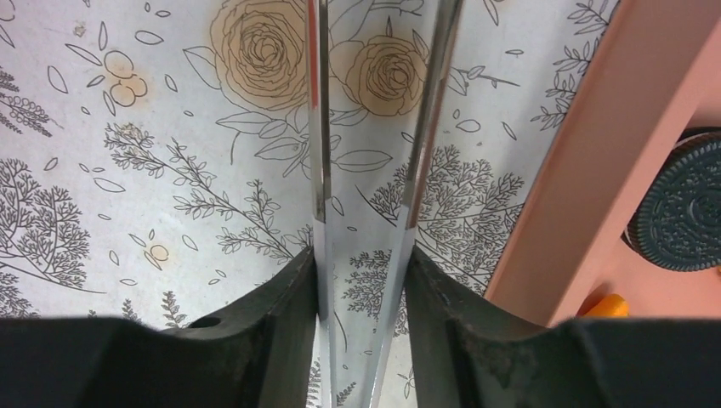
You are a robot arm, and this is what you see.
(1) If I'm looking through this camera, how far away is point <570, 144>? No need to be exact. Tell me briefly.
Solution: Maybe 0.13 m.
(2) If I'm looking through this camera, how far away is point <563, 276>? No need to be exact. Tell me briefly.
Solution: Maybe 0.12 m.
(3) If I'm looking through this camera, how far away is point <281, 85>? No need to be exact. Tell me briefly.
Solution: Maybe 0.13 m.
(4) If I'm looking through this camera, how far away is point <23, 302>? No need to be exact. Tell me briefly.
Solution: Maybe 0.16 m.
